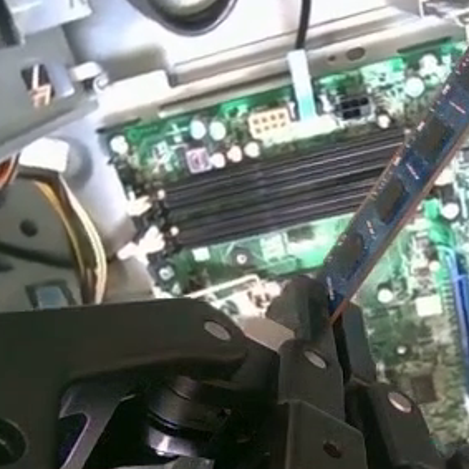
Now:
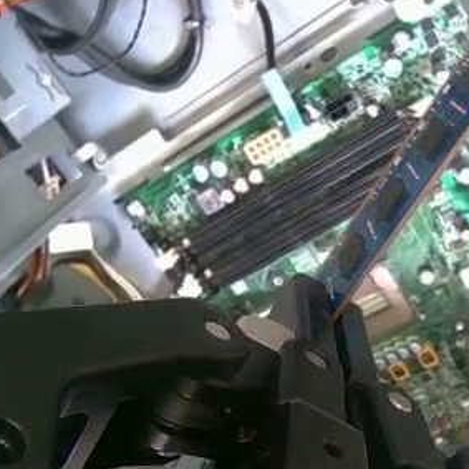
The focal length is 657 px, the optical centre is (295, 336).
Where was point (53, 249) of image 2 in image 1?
[23, 160]
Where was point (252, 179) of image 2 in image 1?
[248, 151]
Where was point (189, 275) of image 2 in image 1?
[155, 227]
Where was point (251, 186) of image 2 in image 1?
[244, 157]
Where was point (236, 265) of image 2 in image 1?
[204, 231]
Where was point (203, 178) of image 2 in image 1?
[198, 134]
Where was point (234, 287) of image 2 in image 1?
[196, 252]
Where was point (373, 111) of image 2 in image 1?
[383, 122]
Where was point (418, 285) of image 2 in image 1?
[374, 301]
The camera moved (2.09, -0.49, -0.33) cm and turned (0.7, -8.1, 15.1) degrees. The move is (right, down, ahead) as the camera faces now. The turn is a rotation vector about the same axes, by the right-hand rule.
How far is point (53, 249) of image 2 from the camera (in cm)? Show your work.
Match in image 1: (23, 160)
Lens distortion: small
Corrected for the turn = (23, 160) rotated by (-0.7, 8.1, -15.1) degrees = (93, 238)
Shift in x = 93 - 53 = 40 px
Pixels from centre = 93 - 295 = -202 px
Depth = (focal length · move right - pixels from centre · move ahead) / shift = (657 · 2.09 - (-202) · (-0.33)) / 40 = (1373.13 - 66.66) / 40 = 1306.47 / 40 = 32.7 cm
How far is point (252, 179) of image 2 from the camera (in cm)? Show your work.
Match in image 1: (248, 151)
Lens distortion: small
Corrected for the turn = (248, 151) rotated by (-0.7, 8.1, -15.1) degrees = (295, 167)
Shift in x = 295 - 252 = 43 px
Pixels from centre = 295 - 295 = 0 px
Depth = (focal length · move right - pixels from centre · move ahead) / shift = (657 · 2.09 - 0 · (-0.33)) / 43 = (1373.13 - 0) / 43 = 1373.13 / 43 = 31.9 cm
